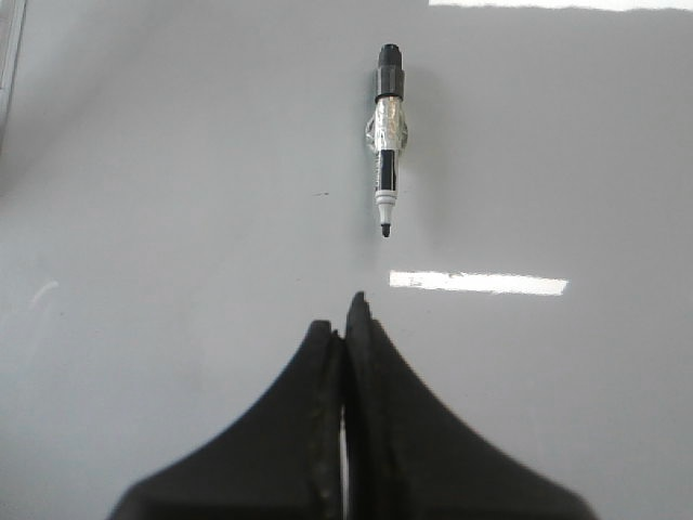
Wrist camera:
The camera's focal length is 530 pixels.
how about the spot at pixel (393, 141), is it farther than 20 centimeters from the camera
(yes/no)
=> yes
